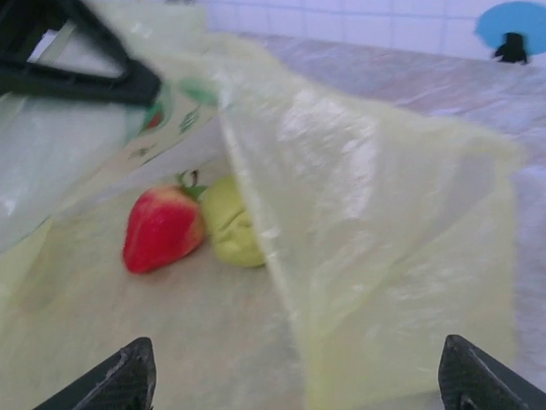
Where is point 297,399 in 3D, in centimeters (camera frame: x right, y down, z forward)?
(1.4, 10.9, 22.0)

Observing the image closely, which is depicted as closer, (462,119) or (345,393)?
(345,393)

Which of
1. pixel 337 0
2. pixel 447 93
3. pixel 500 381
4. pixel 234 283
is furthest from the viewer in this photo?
pixel 337 0

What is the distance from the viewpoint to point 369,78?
479 millimetres

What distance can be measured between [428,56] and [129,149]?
16.90 inches

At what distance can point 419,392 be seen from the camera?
20.8 cm

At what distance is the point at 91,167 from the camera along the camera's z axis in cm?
17.5

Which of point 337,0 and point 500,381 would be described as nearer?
point 500,381

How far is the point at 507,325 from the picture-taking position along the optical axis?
22.5cm

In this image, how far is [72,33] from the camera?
174 mm

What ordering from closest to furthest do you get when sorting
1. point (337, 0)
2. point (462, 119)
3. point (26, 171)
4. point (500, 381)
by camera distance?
point (500, 381) < point (26, 171) < point (462, 119) < point (337, 0)

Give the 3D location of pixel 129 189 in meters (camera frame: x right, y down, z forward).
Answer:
(-0.144, -0.015, 0.407)

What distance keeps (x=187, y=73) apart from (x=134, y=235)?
0.559 ft

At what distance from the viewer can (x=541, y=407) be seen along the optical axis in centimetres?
5.9

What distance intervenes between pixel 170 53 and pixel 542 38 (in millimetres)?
438

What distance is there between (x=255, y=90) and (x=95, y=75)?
0.222ft

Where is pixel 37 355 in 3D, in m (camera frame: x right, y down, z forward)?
(-0.164, 0.105, 0.280)

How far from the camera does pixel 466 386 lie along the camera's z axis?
3.06 inches

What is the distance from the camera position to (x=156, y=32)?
0.18 meters

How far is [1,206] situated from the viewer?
0.522ft

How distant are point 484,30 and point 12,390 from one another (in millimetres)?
569

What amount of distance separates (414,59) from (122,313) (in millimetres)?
436
